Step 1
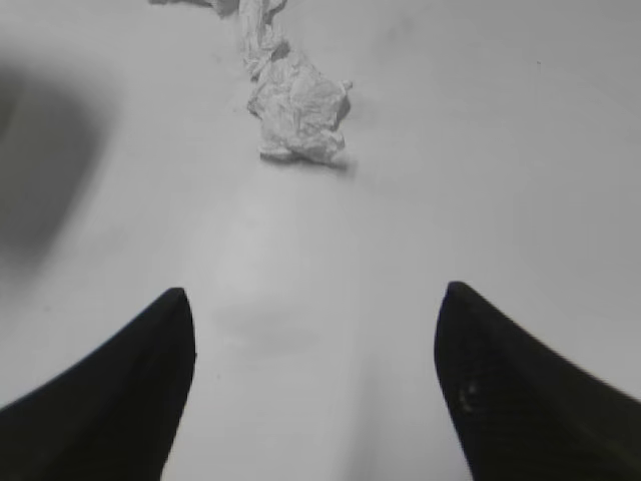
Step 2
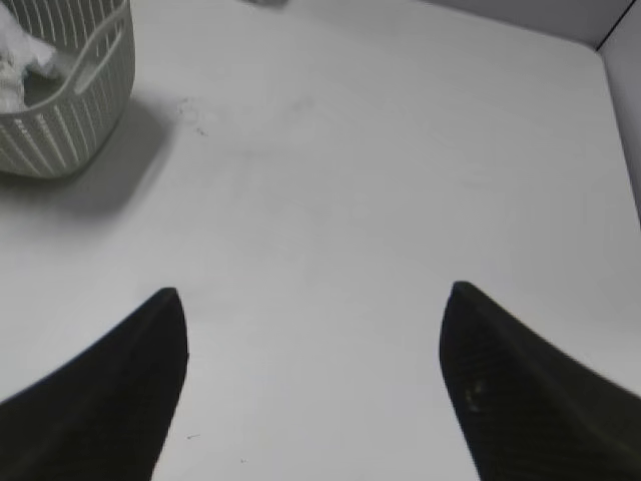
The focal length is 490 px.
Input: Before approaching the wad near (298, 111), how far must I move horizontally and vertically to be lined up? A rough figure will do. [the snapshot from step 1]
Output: left: 9 millimeters, then up: 4 millimeters
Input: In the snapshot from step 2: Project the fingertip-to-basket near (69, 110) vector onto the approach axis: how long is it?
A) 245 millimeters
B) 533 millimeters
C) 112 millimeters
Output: A
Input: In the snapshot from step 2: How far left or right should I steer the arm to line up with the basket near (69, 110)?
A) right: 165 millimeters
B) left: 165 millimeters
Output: B
